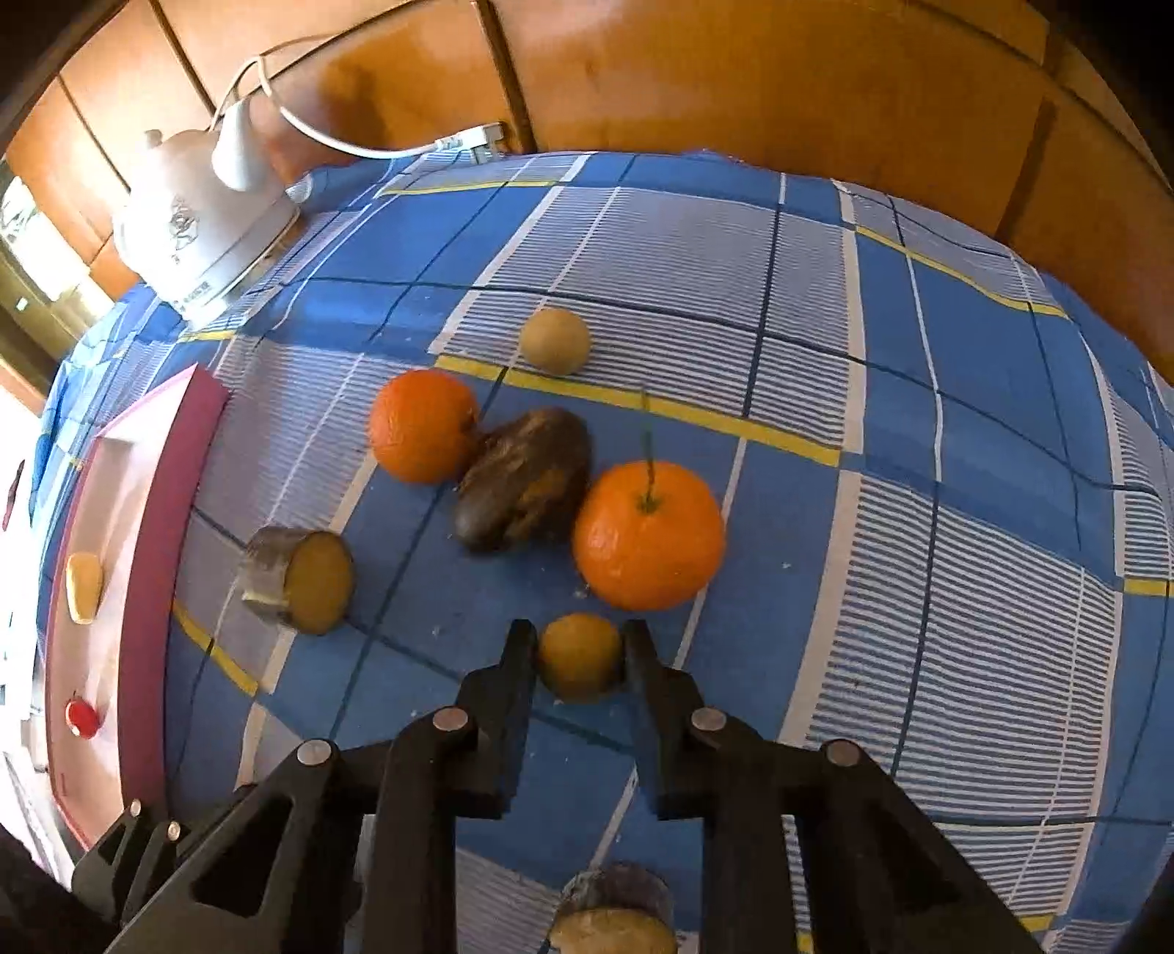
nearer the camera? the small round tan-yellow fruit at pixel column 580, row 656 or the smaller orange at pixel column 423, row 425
The small round tan-yellow fruit is nearer.
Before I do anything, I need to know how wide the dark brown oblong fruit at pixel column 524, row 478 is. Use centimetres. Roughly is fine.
My estimate is 4 centimeters.
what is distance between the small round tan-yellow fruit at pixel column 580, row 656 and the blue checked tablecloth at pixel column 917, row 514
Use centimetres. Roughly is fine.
roughly 12 centimeters
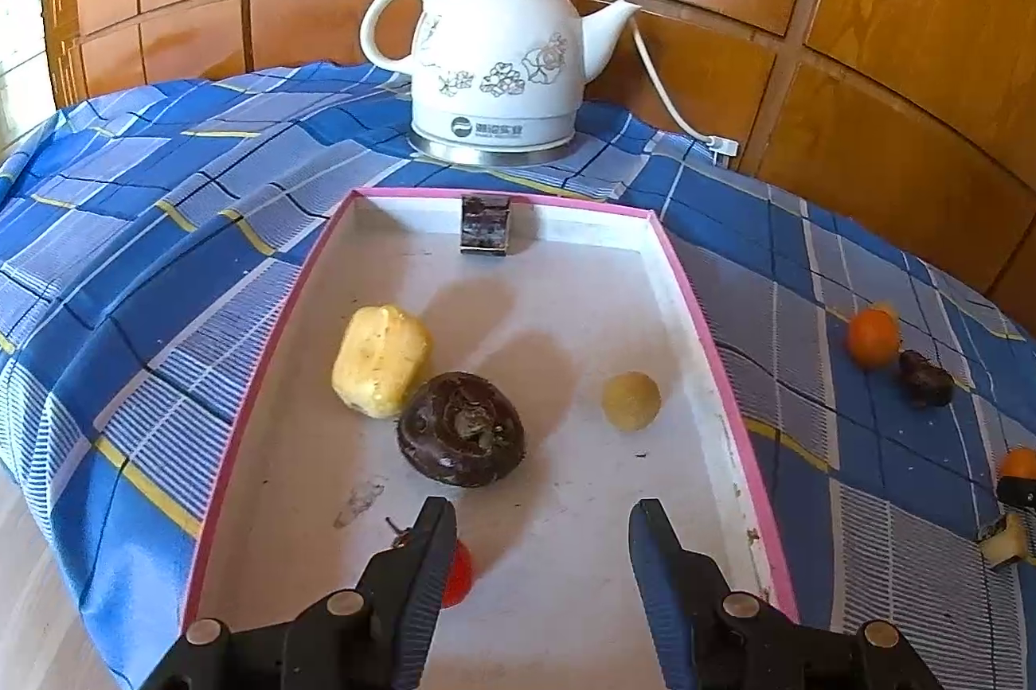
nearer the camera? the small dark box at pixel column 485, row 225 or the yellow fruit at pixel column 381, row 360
The yellow fruit is nearer.
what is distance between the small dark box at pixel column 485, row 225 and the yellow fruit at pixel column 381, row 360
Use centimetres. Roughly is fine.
roughly 11 centimeters
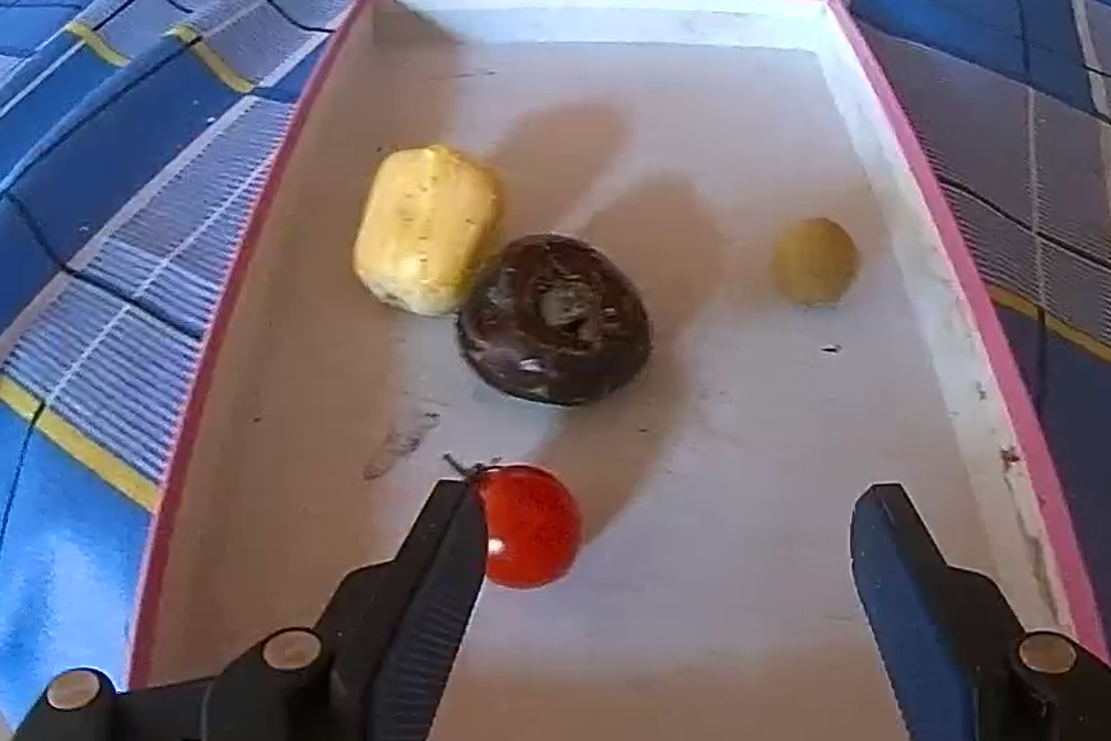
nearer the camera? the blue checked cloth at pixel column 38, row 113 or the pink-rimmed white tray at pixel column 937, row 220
The pink-rimmed white tray is nearer.
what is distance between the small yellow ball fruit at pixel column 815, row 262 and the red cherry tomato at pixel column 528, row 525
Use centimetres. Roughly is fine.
roughly 10 centimeters
